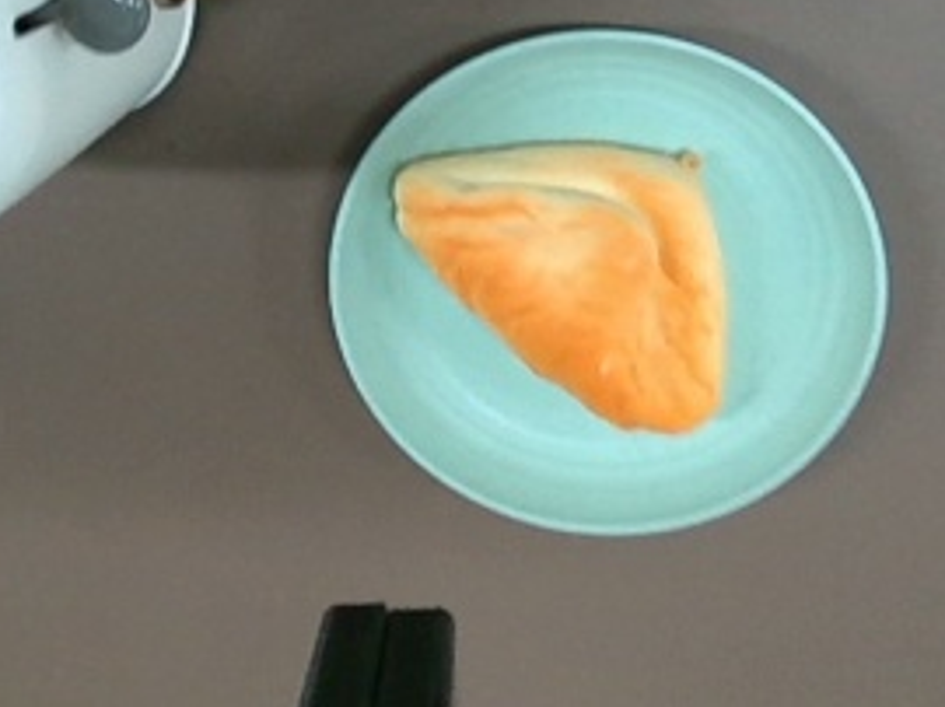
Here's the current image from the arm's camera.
(1) Suppose the length of the golden triangular pastry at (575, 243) minus the length of the round pale green plate at (505, 435) came out below zero. Must something have gone wrong?
Solution: no
(2) When carrying the golden triangular pastry past obstacles, does the arm need more clearance than with the round pale green plate at (505, 435)?
Solution: no
